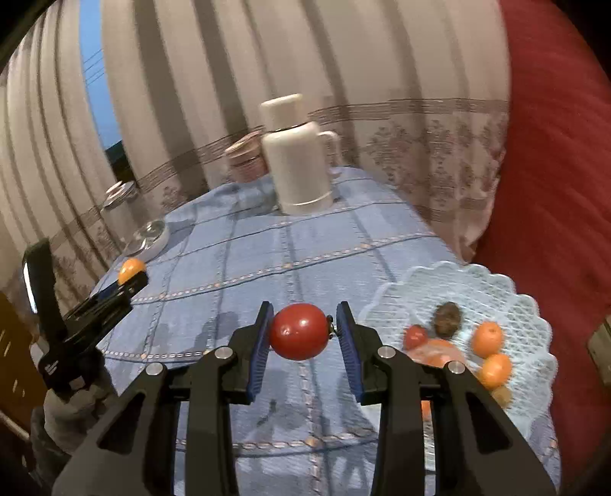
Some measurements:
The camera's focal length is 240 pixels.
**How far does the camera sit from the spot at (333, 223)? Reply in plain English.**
It's 17.0 inches away.

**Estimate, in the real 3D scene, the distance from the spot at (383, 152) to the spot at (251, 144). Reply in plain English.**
That's roughly 15.0 inches.

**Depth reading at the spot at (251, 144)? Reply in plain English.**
17.1 inches.

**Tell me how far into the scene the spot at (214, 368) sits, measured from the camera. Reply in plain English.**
About 2.6 inches.

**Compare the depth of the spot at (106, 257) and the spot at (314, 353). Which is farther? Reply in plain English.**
Probably the spot at (106, 257).

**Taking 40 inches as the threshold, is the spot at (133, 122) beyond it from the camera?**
No.

